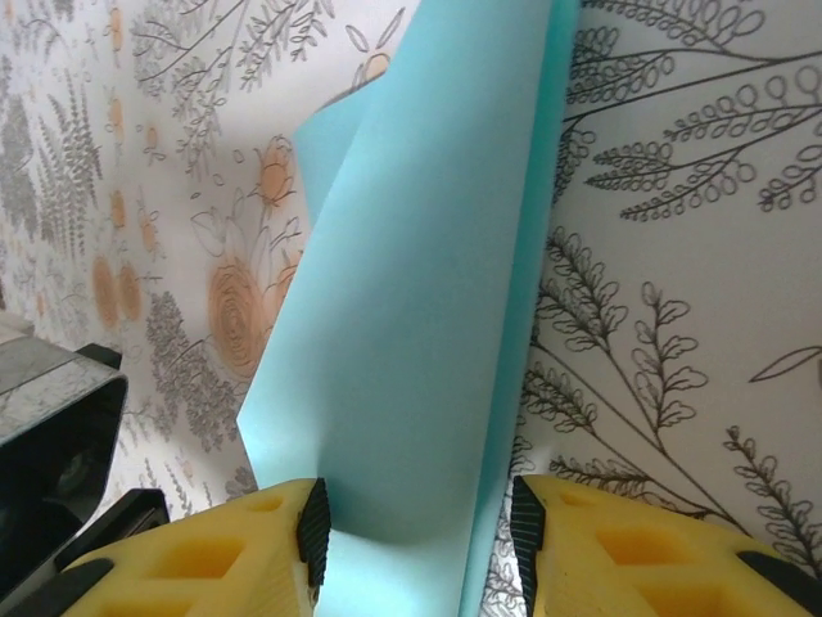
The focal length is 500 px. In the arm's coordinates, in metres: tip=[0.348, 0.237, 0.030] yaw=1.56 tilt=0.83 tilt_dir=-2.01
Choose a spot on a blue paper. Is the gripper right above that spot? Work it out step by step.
Blue paper: at (383, 382)
Going straight down, the gripper lands at: (432, 493)
Error right in the image ≈ -0.007 m
Error up in the image ≈ 0.021 m
Image right, in the arm's axes = (cos(yaw), sin(yaw)) = (cos(1.56), sin(1.56)) = (0.011, 1.000)
Image up, in the arm's axes = (-sin(yaw), cos(yaw)) = (-1.000, 0.011)
Move = error right × image right + error up × image up = -0.007 × (0.011, 1.000) + 0.021 × (-1.000, 0.011) = (-0.021, -0.007) m
Target = tip + move = (0.348, 0.237) + (-0.021, -0.007) = (0.327, 0.230) m
Distance to move = √((-0.021)² + (-0.007)²) = 0.022 m
Lined up (within 0.02 m)? 0.022 ≥ 0.02, so no
